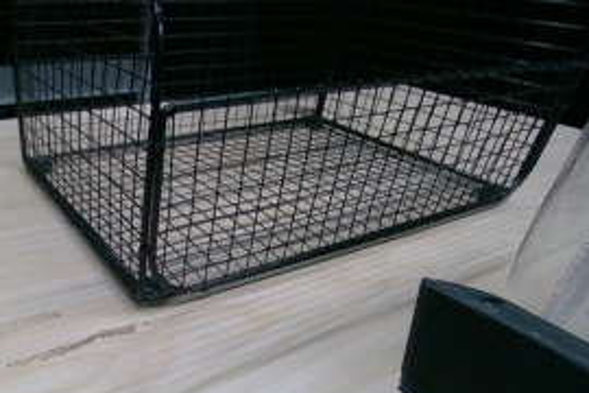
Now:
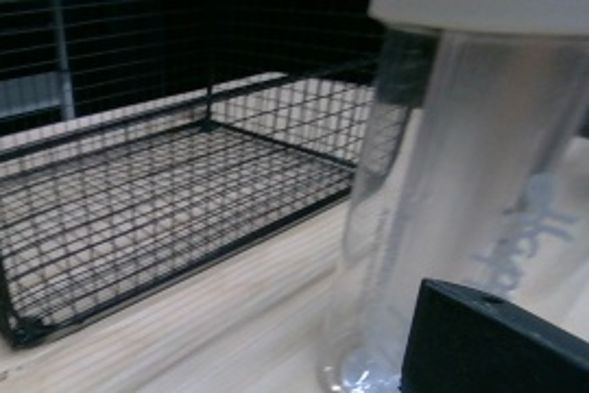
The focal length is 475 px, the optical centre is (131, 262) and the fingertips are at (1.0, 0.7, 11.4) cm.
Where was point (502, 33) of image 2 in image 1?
out of view
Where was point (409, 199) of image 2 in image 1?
out of view
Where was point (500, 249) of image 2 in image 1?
out of view
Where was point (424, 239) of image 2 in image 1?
out of view
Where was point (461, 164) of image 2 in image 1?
out of view
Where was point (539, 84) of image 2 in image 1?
out of view
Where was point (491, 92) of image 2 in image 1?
out of view
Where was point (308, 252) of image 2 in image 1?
[436, 258]
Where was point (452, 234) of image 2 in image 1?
out of view
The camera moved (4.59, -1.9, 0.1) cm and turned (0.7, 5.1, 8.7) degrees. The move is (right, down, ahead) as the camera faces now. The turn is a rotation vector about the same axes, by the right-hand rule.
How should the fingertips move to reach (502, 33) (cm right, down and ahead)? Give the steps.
Same point in image 1: out of view, so can't triangulate
Depth ≈ 10.8 cm
Right of the camera = (x − centre x) × depth ÷ focal length = (502 − 131) × 10.8 ÷ 475 = 8.4 cm
Down from the camera = (y − centre y) × depth ÷ focal length = (33 − 262) × 10.8 ÷ 475 = -5.2 cm
Offset = (right, down, depth) − fingertips = (8.4, -5.2, 10.8) − (1.0, 0.7, 11.4) = (7.4, -5.9, -0.6) cm
Would the fingertips close on that exact spot? no
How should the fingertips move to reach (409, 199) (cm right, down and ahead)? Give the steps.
Same point in image 1: out of view, so can't triangulate
Depth ≈ 14.1 cm
Right of the camera = (x − centre x) × depth ÷ focal length = (409 − 131) × 14.1 ÷ 475 = 8.3 cm
Down from the camera = (y − centre y) × depth ÷ focal length = (199 − 262) × 14.1 ÷ 475 = -1.9 cm
Offset = (right, down, depth) − fingertips = (8.3, -1.9, 14.1) − (1.0, 0.7, 11.4) = (7.3, -2.6, 2.7) cm
Would the fingertips close on that exact spot? no
